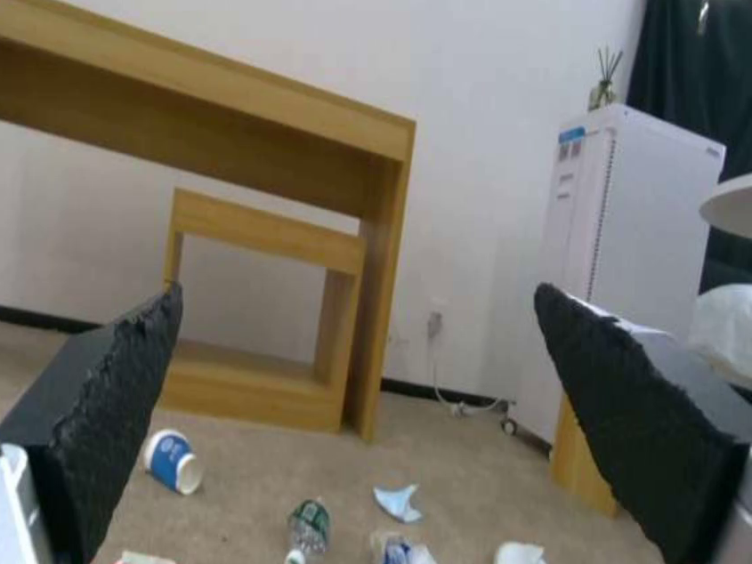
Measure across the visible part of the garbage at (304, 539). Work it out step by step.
Real size ≈ 7.3 cm
Edge pixels: (289, 538), (328, 541)
Apparent size = √((328 − 289)² + (541 − 538)²) = 39 px
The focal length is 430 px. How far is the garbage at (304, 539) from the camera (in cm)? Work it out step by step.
Depth = focal length × real size / apparent size = 430 × 7.3 / 39 = 80.5 cm
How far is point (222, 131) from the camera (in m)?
1.50
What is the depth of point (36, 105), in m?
1.42
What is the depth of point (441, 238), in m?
2.15
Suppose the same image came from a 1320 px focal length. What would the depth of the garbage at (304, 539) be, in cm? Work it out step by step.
Depth = focal length × real size / apparent size = 1320 × 7.3 / 39 = 247.1 cm
